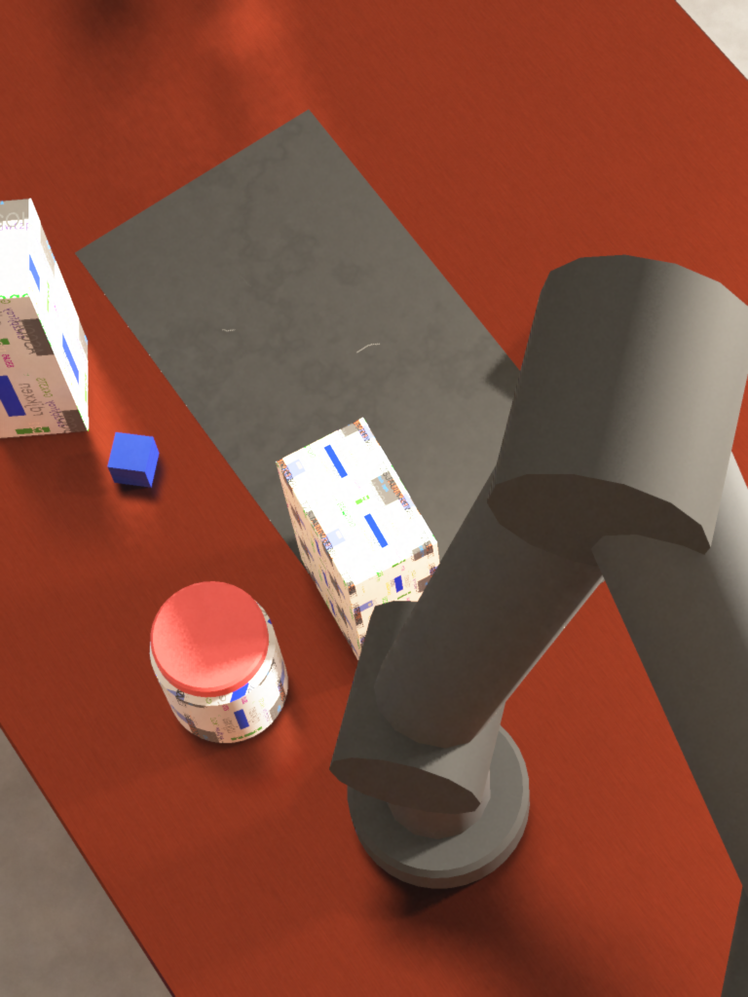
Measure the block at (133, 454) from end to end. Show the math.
True size: about 3.6 cm
Edges: (129, 484), (136, 435)
Apparent size = sqrt((136 - 129)^2 + (484 - 435)^2) = 49 px
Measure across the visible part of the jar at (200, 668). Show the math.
True size: about 8.0 cm
Edges: (160, 685), (275, 639)
Apparent size = sqrt((275 - 160)^2 + (685 - 639)^2) = 124 px
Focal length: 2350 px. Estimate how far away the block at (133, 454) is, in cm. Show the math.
Depth = focal length * true size / apparent size = 2350 * 3.6 / 49 = 172.7 cm
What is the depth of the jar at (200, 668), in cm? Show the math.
Depth = focal length * true size / apparent size = 2350 * 8.0 / 124 = 151.6 cm
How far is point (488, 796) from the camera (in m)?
1.514
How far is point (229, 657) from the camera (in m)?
1.501
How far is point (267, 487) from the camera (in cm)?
166.1
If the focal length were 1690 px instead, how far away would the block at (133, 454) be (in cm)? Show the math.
Depth = focal length * true size / apparent size = 1690 * 3.6 / 49 = 124.2 cm
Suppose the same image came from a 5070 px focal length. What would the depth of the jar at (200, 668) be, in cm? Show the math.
Depth = focal length * true size / apparent size = 5070 * 8.0 / 124 = 327.1 cm
